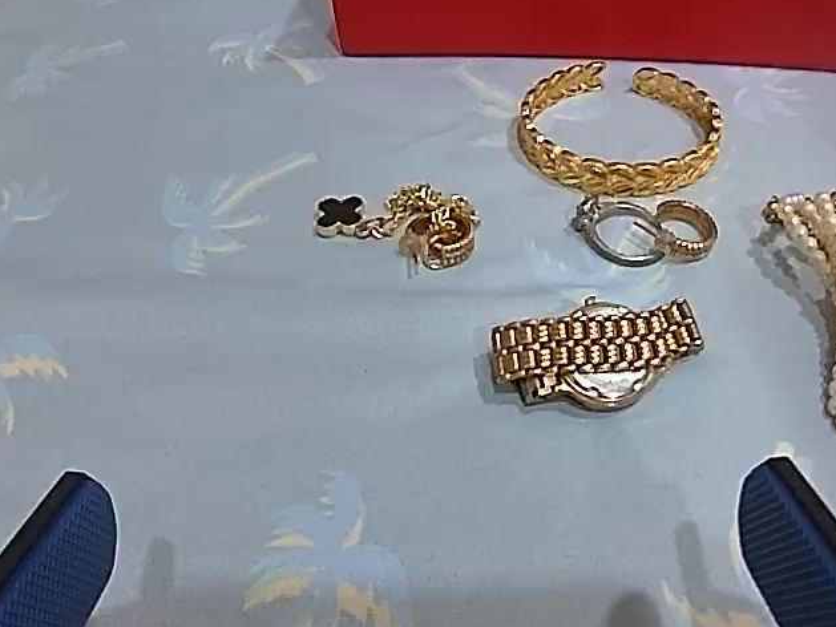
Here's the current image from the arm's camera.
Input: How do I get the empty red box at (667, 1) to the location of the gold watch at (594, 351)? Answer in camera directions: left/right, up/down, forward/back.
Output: left 4.1 centimeters, down 9.6 centimeters and back 7.5 centimeters
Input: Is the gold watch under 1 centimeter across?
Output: no
